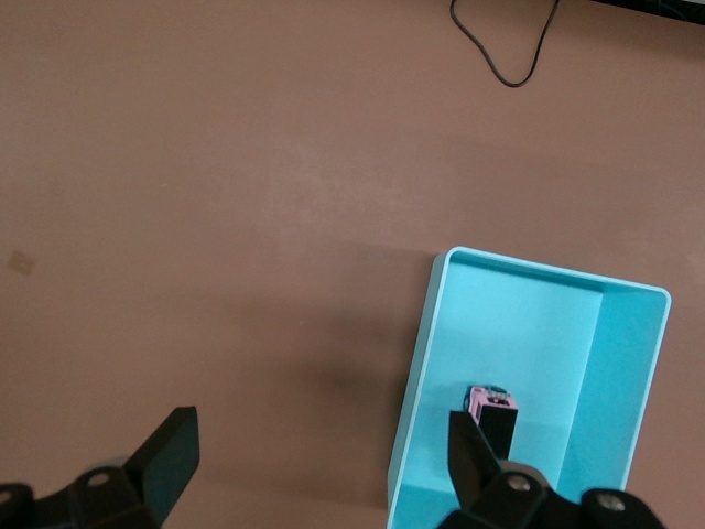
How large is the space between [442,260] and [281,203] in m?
0.21

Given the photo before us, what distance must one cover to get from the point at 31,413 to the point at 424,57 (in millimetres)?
663

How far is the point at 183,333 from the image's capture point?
1.743ft

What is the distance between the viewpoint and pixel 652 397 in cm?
54.8

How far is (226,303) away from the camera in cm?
53.0

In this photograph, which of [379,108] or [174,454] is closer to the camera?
[174,454]

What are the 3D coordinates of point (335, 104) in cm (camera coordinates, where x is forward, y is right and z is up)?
(52.0, -2.4, 19.8)

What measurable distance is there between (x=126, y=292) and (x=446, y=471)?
0.47 m

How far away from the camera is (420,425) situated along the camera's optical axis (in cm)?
54.2

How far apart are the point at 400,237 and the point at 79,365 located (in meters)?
0.43

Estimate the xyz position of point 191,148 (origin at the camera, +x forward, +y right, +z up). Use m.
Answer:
(0.519, -0.201, 0.144)

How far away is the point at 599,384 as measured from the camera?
1.677 ft

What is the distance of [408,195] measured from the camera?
527mm

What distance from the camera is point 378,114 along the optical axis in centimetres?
52.1

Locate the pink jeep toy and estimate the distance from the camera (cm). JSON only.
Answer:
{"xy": [484, 402], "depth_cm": 49.2}

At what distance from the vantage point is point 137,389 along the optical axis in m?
0.53

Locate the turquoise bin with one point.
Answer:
[437,331]
